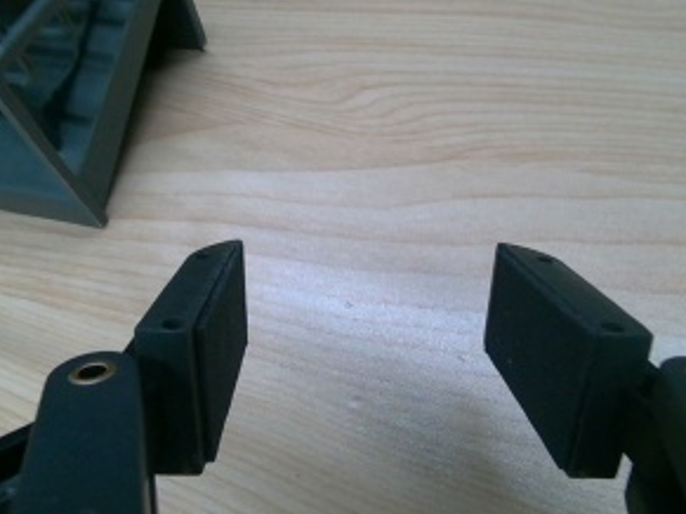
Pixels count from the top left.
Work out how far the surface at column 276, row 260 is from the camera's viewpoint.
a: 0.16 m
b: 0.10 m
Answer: a
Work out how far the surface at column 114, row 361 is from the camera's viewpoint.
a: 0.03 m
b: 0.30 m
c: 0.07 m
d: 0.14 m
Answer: c
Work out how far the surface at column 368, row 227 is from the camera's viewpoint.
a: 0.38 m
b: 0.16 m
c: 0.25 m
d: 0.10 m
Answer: b
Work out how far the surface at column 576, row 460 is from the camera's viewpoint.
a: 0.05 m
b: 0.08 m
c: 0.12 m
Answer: b
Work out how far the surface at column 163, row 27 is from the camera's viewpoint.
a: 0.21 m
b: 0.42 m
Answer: a
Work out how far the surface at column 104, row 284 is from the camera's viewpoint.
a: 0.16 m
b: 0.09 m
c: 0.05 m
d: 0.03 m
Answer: a
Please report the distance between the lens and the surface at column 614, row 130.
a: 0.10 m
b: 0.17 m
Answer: b
